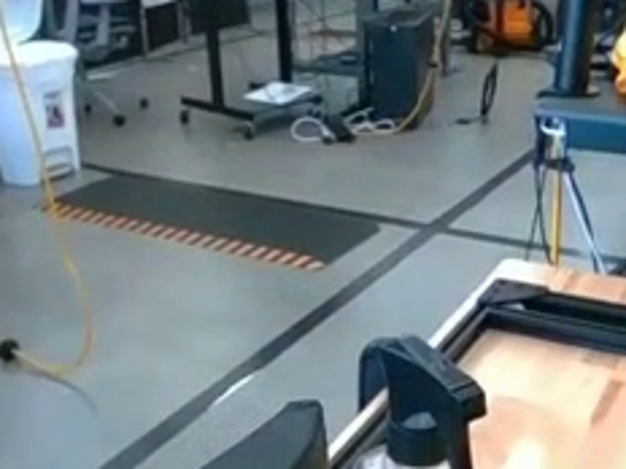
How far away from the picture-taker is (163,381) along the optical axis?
2.54 meters

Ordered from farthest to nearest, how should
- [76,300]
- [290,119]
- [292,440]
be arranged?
[290,119] → [76,300] → [292,440]

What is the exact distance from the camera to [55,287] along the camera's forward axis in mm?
3188

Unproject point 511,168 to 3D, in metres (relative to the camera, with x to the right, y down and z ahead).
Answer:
(0.959, -0.316, 4.167)

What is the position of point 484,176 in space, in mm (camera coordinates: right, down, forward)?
(814, -271, 4096)

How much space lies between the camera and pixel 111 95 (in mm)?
5657

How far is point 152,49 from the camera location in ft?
20.11

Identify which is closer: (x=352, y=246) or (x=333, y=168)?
(x=352, y=246)

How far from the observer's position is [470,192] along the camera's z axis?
3870 mm

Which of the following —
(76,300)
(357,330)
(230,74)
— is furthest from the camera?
(230,74)

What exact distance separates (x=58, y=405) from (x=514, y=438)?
6.466 feet

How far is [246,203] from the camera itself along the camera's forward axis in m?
3.90

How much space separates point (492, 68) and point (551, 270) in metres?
4.93

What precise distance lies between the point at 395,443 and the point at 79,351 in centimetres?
245.9

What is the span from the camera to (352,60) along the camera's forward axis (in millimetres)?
5486

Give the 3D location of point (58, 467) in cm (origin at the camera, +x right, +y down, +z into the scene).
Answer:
(-62.3, 57.8, 219.8)

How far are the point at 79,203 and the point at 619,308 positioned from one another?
3.38 metres

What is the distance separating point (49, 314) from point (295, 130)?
2230 mm

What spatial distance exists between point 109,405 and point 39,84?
214.8 cm

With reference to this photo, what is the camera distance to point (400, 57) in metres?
4.87

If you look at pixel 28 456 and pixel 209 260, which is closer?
pixel 28 456

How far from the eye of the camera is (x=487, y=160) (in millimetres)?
4320

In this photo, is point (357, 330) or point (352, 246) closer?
point (357, 330)
